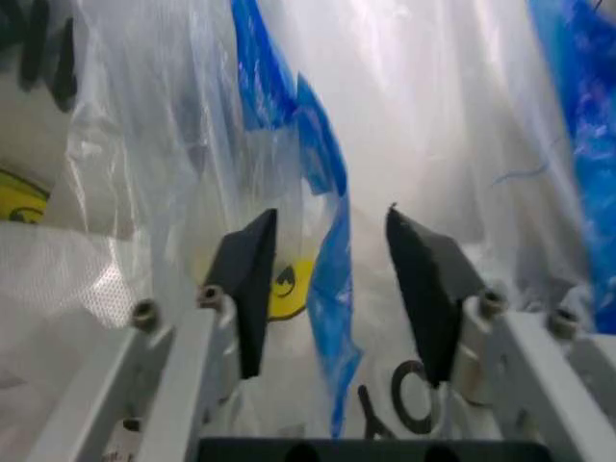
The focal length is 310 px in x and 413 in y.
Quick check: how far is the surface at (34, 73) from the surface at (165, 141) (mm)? 58 mm
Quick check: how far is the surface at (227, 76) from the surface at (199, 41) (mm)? 17 mm
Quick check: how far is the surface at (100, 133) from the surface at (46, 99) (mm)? 23 mm
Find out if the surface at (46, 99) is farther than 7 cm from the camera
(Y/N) Y
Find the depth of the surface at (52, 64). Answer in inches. 5.6 in
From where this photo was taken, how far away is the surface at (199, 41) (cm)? 15.2 cm
